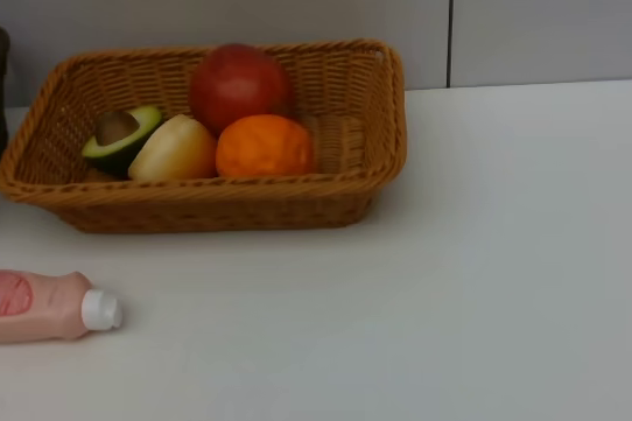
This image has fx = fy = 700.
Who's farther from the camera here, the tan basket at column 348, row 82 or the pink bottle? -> the tan basket
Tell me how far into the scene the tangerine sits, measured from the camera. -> 49.9 centimetres
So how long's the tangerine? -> 6.9 centimetres
